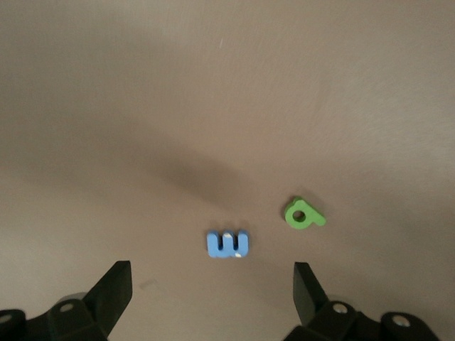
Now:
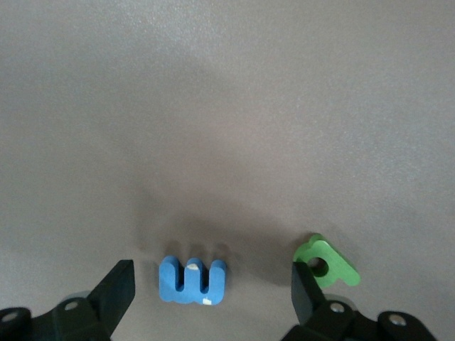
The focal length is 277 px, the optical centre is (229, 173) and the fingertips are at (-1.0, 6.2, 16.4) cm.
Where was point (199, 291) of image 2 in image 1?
[233, 249]
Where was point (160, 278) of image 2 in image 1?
[208, 244]
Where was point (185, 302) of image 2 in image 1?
[224, 257]
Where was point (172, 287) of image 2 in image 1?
[216, 248]
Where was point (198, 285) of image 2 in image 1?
[232, 245]
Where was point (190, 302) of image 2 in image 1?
[227, 257]
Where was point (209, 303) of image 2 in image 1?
[239, 256]
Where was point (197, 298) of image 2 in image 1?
[232, 253]
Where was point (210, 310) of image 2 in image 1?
[240, 260]
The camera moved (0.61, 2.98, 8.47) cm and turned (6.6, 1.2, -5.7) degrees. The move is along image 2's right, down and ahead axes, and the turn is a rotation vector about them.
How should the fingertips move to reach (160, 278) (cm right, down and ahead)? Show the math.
Same point in image 1: (208, 244)
Lens distortion: small
With the camera's turn undone = (208, 244) rotated by (-6.6, -1.2, 5.7) degrees = (192, 276)
Disparity in x = 192 − 160 = 32 px
Pixels from centre = 192 − 229 = -37 px
Depth = (focal length × move right − pixels from centre × move ahead) ÷ disparity = (277 × 0.61 − (-37) × 8.47) ÷ 32 = (168.97 − (-313.39)) ÷ 32 = 482.36 ÷ 32 = 15.1 cm
Right of the camera = (x − centre x) × depth ÷ focal length = (160 − 229) × 15.1 ÷ 277 = -3.8 cm
Down from the camera = (y − centre y) × depth ÷ focal length = (278 − 173) × 15.1 ÷ 277 = 5.7 cm
Offset = (right, down, depth) − fingertips = (-3.8, 5.7, 15.1) − (-1.0, 6.2, 16.4) = (-2.8, -0.5, -1.3) cm
Between the fingers? maybe
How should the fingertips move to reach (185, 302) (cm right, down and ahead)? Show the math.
Same point in image 1: (224, 257)
Lens distortion: small
With the camera's turn undone = (224, 257) rotated by (-6.6, -1.2, 5.7) degrees = (208, 292)
Disparity in x = 208 − 185 = 23 px
Pixels from centre = 208 − 229 = -21 px
Depth = (focal length × move right − pixels from centre × move ahead) ÷ disparity = (277 × 0.61 − (-21) × 8.47) ÷ 23 = (168.97 − (-177.87)) ÷ 23 = 346.84 ÷ 23 = 15.1 cm
Right of the camera = (x − centre x) × depth ÷ focal length = (185 − 229) × 15.1 ÷ 277 = -2.4 cm
Down from the camera = (y − centre y) × depth ÷ focal length = (302 − 173) × 15.1 ÷ 277 = 7.0 cm
Offset = (right, down, depth) − fingertips = (-2.4, 7.0, 15.1) − (-1.0, 6.2, 16.4) = (-1.4, 0.8, -1.3) cm
Between the fingers? yes
